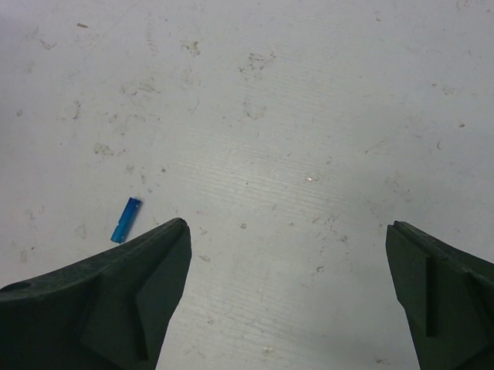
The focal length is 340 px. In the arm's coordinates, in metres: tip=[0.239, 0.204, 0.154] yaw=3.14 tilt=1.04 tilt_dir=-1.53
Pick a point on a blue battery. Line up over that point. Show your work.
Blue battery: at (126, 220)
Spot straight below the gripper: (303, 232)
Gap right in the picture ≈ -0.161 m
Gap up in the picture ≈ 0.012 m
Picture right, in the arm's axes = (cos(yaw), sin(yaw)) = (cos(3.14), sin(3.14)) = (-1.000, 0.002)
Picture up, in the arm's axes = (-sin(yaw), cos(yaw)) = (-0.002, -1.000)
Move = gap right · picture right + gap up · picture up = -0.161 · (-1.000, 0.002) + 0.012 · (-0.002, -1.000) = (0.161, -0.012) m
Goal = tip + move = (0.239, 0.204) + (0.161, -0.012) = (0.400, 0.192) m
Distance to move = √(0.161² + (-0.012)²) = 0.161 m
Lined up already (within 0.02 m)? 0.161 ≥ 0.02, so no
